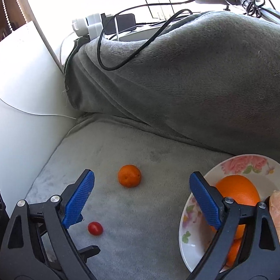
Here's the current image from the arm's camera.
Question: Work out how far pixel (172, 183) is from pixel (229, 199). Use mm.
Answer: 128

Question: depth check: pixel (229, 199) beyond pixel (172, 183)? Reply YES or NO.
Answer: NO.

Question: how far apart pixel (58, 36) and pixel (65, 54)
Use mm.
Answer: 74

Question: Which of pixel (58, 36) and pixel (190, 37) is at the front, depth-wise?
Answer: pixel (190, 37)

